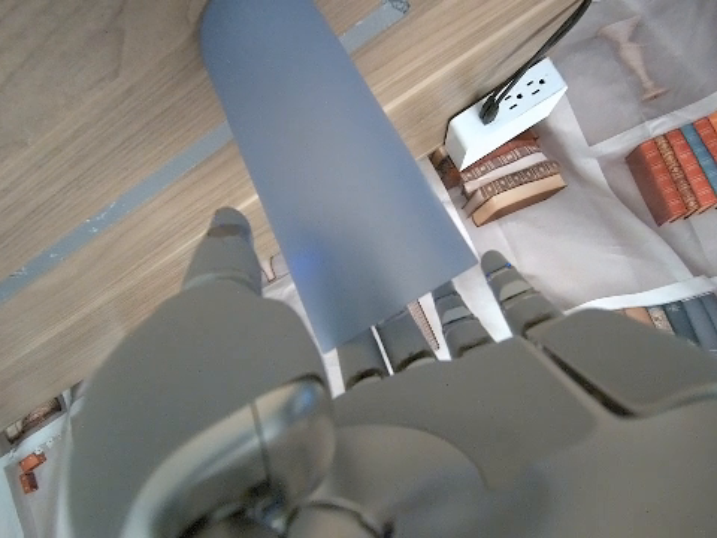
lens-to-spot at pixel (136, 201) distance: 0.262 metres
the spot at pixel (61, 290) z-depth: 0.311 metres
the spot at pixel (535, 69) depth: 0.399 metres
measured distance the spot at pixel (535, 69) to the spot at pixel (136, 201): 0.441 metres
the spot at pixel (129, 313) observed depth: 0.426 metres
